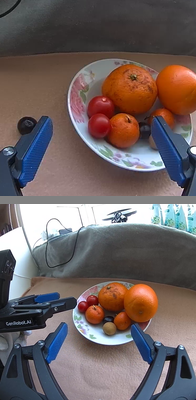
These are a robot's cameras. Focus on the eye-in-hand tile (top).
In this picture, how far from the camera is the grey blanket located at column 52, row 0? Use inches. 6.7 inches
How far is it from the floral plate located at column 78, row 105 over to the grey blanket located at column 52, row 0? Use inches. 5.4 inches
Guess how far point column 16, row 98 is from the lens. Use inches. 7.9 inches
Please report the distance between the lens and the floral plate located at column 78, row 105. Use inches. 7.6 inches
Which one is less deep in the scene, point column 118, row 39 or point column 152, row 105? point column 152, row 105
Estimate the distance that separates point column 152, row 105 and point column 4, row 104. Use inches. 7.6 inches
